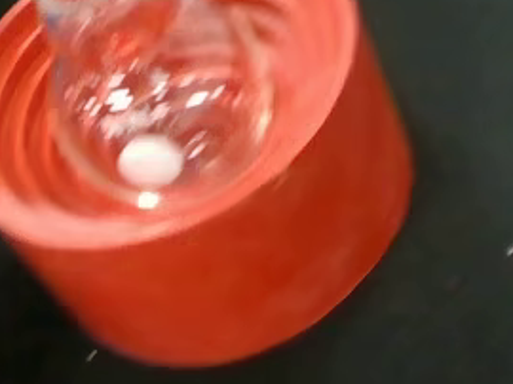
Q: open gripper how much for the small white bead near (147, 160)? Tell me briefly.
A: Just about 13 mm.
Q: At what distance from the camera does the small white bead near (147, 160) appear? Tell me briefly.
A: 237 mm from the camera.
